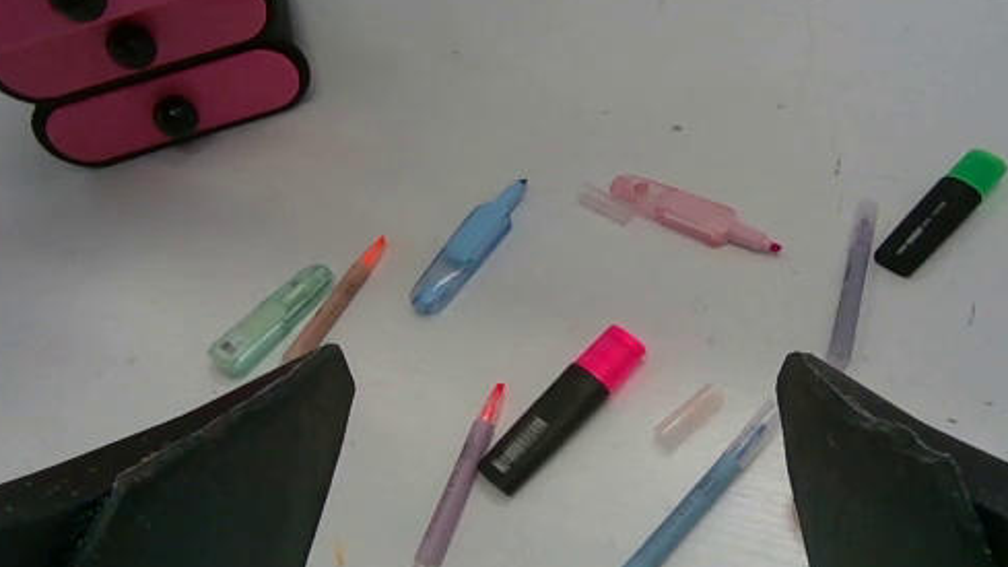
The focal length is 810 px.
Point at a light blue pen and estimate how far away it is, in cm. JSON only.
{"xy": [763, 434], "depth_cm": 39.9}
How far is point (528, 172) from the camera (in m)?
0.55
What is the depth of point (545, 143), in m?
0.56
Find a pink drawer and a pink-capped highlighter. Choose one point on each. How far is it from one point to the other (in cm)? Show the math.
Pink drawer: at (227, 15), depth ≈ 55.4 cm
Pink-capped highlighter: at (689, 215), depth ≈ 49.2 cm
Difference in the image plane ≈ 34.3 cm
Depth difference = 55.4 - 49.2 = 6.2 cm
Distance = √(difference in the image plane² + depth difference²) = √(34.3² + 6.2²) = 34.9 cm
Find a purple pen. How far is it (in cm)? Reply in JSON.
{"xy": [446, 514], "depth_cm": 38.9}
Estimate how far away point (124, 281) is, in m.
0.53
